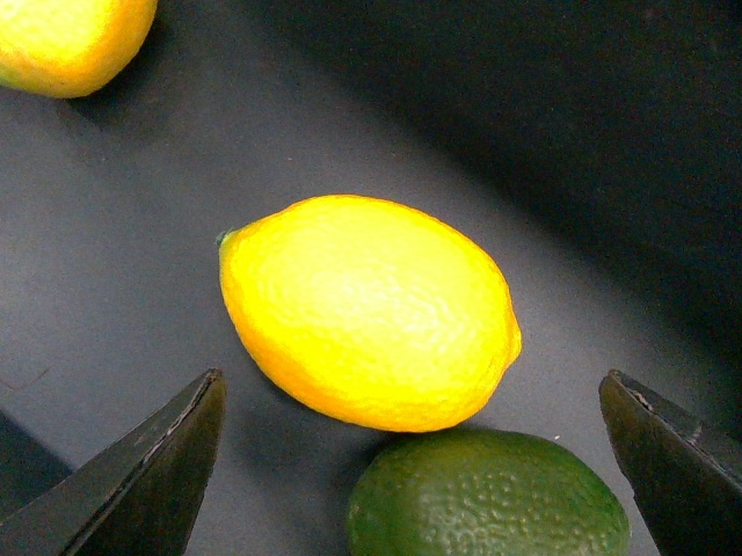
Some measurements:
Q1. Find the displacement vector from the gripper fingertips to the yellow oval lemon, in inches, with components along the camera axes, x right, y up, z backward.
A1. (-0.3, 0.6, -0.6)

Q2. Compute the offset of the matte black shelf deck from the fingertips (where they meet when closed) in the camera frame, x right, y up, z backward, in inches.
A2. (-4.1, 1.7, -2.9)

